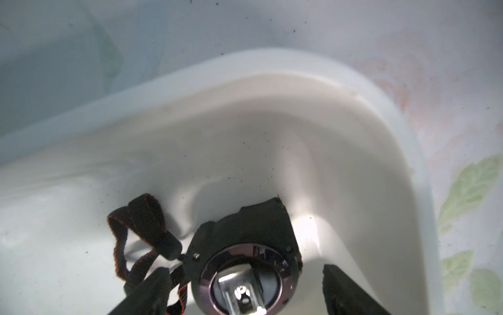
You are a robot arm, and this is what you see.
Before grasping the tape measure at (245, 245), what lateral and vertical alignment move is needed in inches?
Left: 0.0 inches, then up: 0.6 inches
